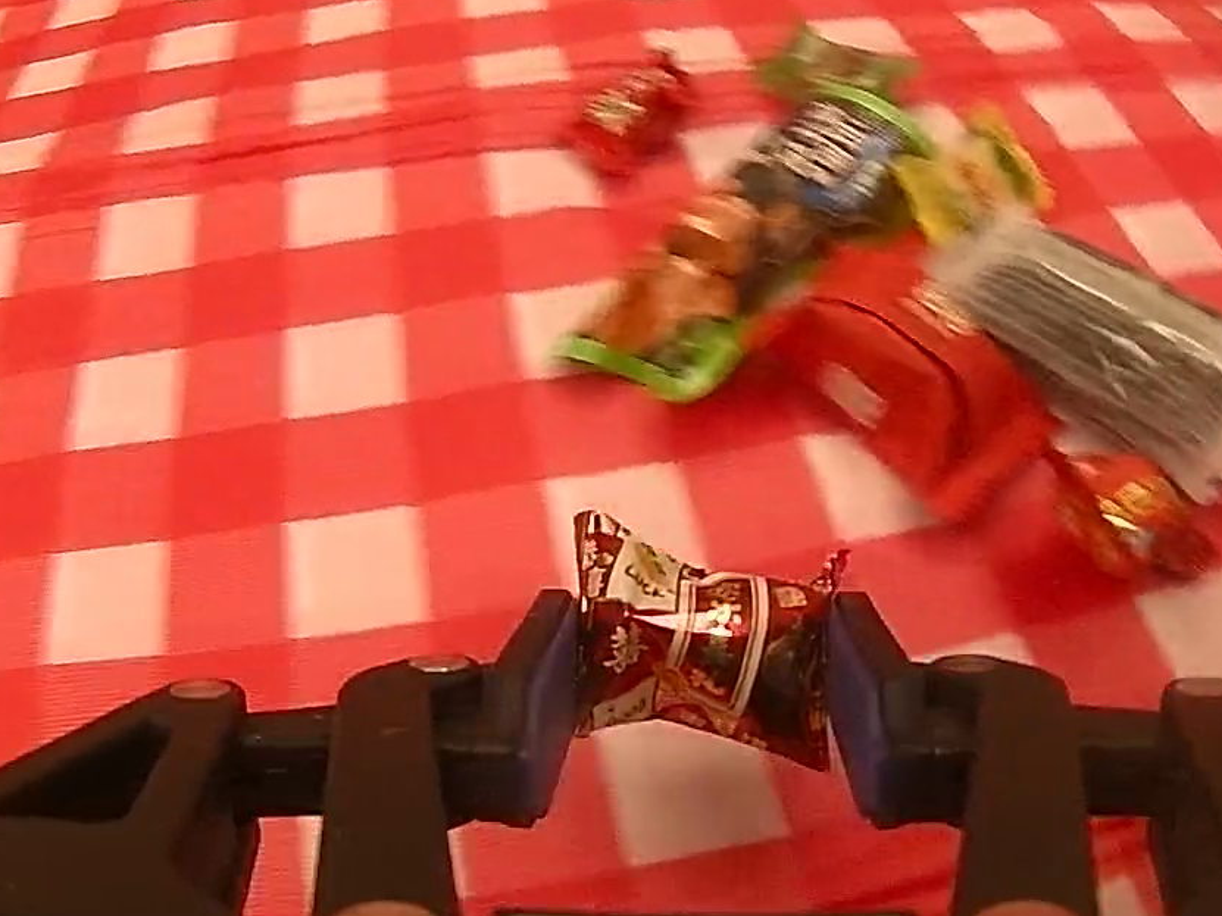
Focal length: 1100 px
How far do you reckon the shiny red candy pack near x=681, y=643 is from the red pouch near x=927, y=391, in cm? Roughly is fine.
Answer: 9 centimetres.
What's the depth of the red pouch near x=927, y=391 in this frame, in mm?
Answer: 216 millimetres.
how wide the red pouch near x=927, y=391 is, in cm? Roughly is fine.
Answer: 3 centimetres.
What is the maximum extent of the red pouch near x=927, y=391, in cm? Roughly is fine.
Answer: 6 centimetres.
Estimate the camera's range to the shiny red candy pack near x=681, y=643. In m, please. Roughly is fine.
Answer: 0.14 metres.
